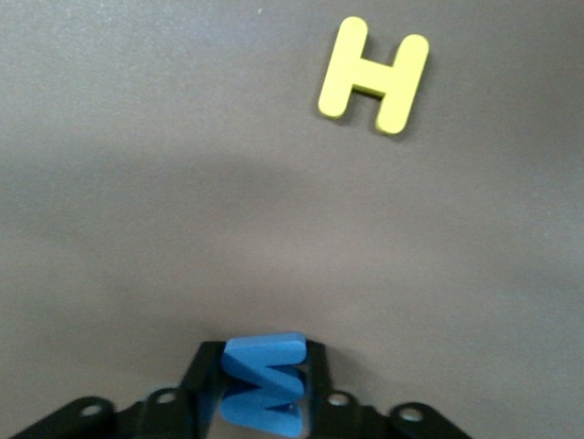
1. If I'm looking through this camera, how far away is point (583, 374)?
About 15.0 centimeters from the camera.
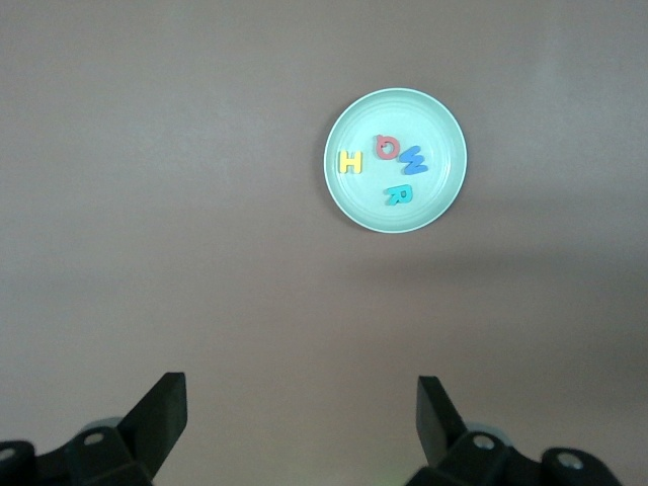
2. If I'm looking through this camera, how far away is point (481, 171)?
About 57.4 centimeters from the camera.
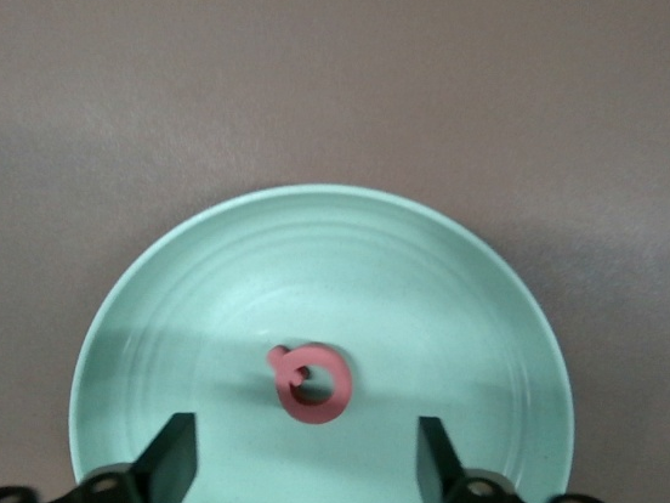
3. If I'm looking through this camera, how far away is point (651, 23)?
About 19.7 centimeters from the camera.
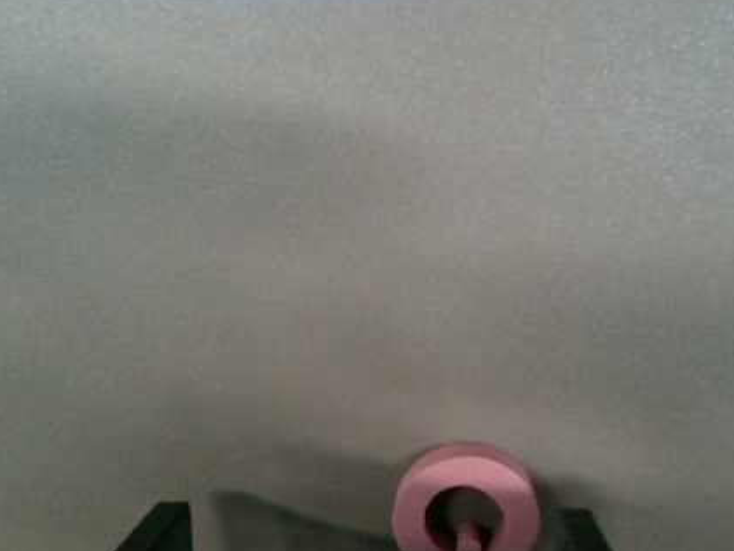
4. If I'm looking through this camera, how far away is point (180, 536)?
About 14.9 centimeters from the camera.
